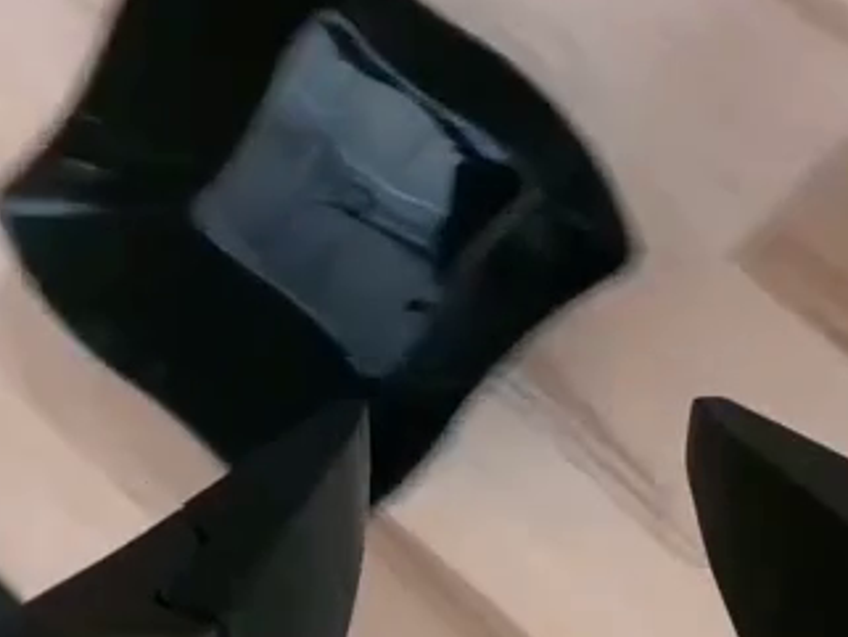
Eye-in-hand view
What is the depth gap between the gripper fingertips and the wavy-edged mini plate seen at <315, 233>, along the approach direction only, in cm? That'd be 6.8 centimeters.
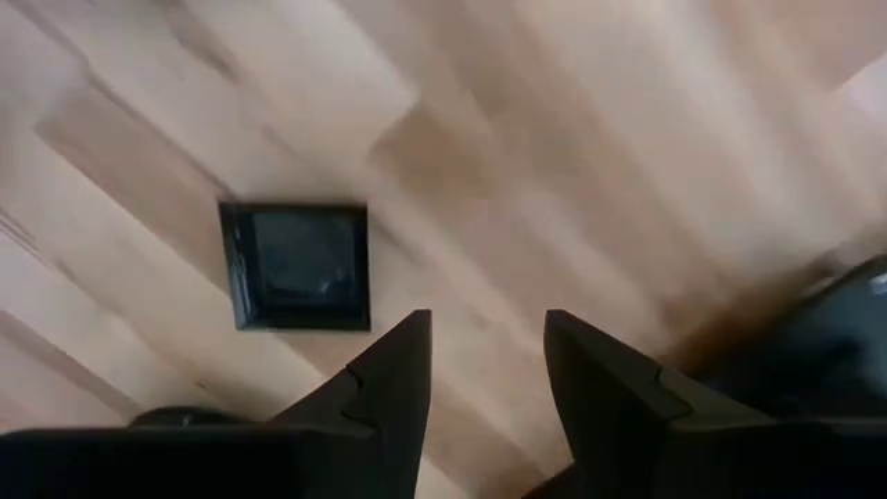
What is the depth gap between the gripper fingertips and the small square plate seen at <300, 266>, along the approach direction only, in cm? That'd be 10.3 centimeters.
